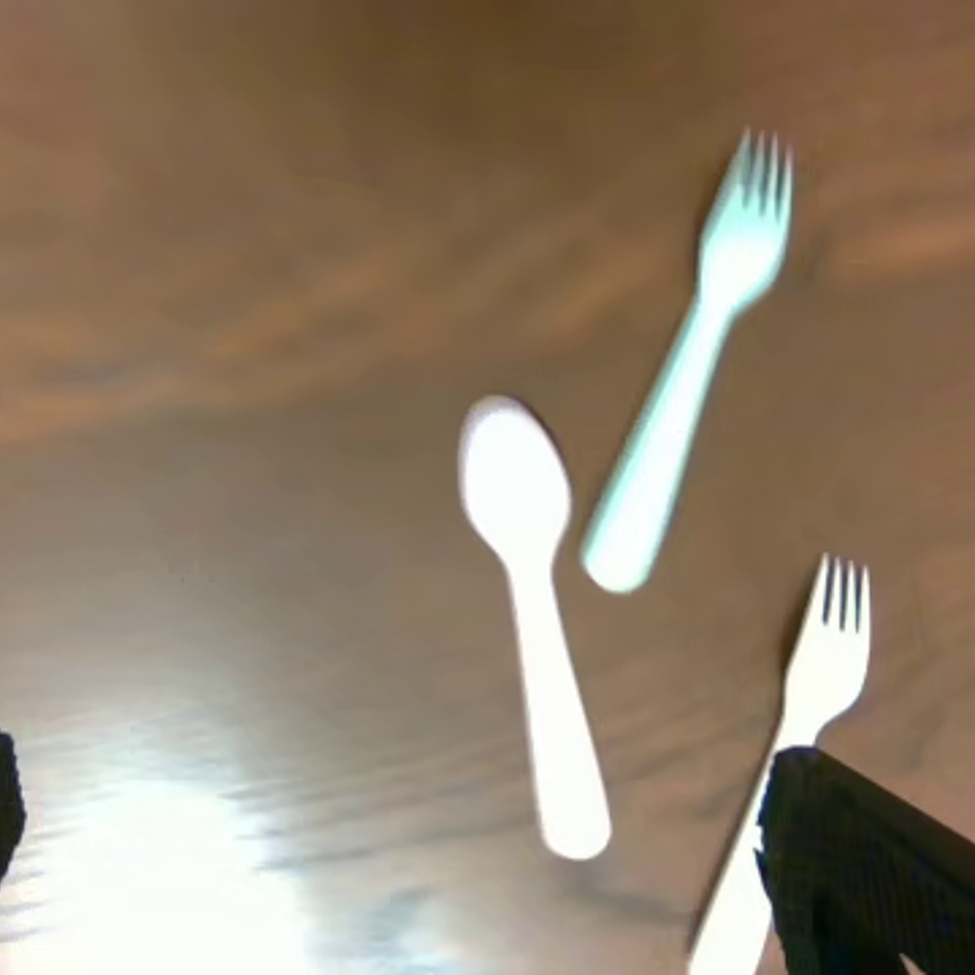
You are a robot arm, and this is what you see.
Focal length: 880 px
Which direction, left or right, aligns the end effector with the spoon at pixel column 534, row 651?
right

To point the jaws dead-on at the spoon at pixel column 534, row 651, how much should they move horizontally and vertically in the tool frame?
right: 5.2 centimetres and down: 10.8 centimetres

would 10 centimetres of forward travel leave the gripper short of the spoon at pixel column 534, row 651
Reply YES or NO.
YES

